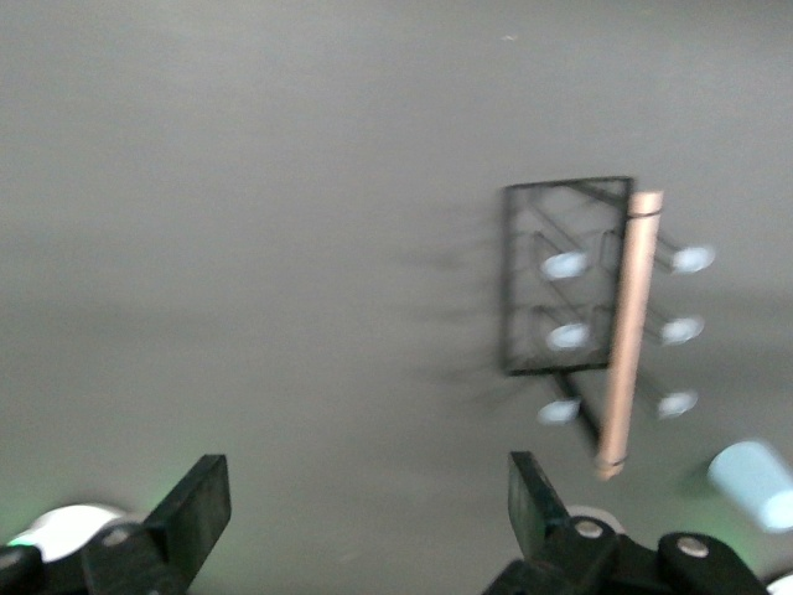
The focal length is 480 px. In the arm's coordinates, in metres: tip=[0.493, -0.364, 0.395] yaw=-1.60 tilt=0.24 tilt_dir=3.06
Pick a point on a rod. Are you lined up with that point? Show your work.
Rod: pixel (646, 203)
Going straight down, the gripper lands at: (394, 245)
Offset right in the picture ≈ 0.177 m
Offset up in the picture ≈ 0.068 m
Picture right, in the arm's axes = (cos(yaw), sin(yaw)) = (cos(-1.60), sin(-1.60)) = (-0.029, -1.000)
Picture up, in the arm's axes = (-sin(yaw), cos(yaw)) = (1.000, -0.029)
Move = offset right × picture right + offset up × picture up = 0.177 × (-0.029, -1.000) + 0.068 × (1.000, -0.029) = (0.063, -0.179) m
Goal = tip + move = (0.493, -0.364) + (0.063, -0.179) = (0.556, -0.543) m
Length of the move = √(0.063² + (-0.179)²) = 0.190 m
Lined up (within 0.02 m)? 0.190 ≥ 0.02, so no
